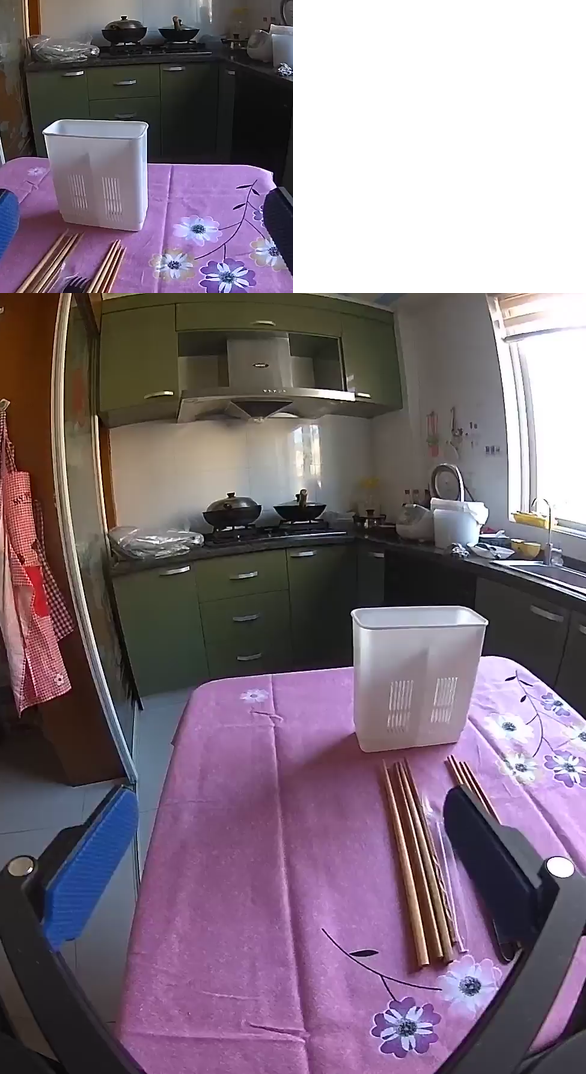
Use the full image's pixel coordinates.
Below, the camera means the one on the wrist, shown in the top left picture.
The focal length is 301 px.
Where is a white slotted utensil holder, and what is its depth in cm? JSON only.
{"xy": [98, 174], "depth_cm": 40.5}
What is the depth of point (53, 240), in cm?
41.1
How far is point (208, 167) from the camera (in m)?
0.616
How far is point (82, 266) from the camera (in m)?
0.358
